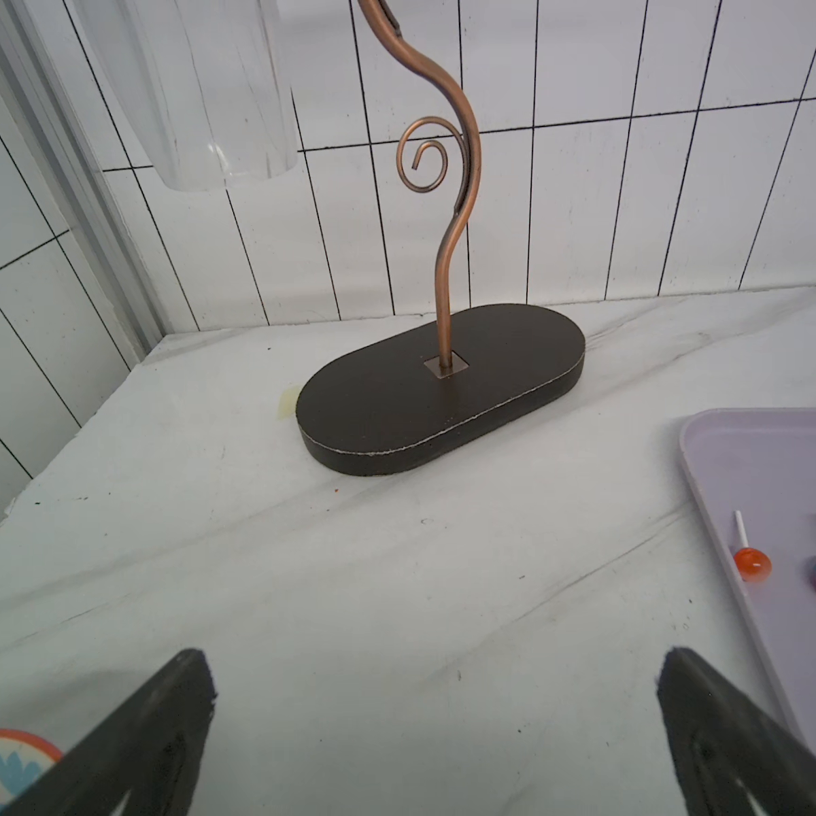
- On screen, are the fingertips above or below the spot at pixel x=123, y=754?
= above
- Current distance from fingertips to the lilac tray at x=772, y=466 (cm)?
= 23.7
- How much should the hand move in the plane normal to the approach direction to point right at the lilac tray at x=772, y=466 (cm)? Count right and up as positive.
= 18.3, -4.7
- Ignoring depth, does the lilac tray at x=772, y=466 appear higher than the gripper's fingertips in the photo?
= yes
